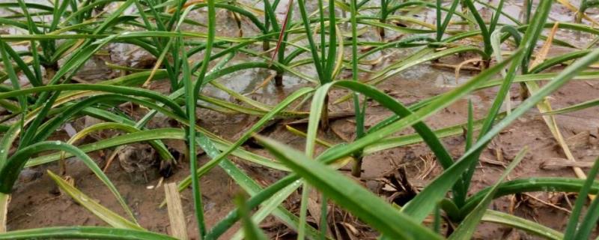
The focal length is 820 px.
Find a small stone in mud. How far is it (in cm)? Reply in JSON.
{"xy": [139, 162], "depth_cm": 95.6}
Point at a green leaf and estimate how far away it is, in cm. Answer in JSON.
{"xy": [93, 205], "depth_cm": 85.8}
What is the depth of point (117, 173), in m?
0.959
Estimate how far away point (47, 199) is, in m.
0.920
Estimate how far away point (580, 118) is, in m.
1.013
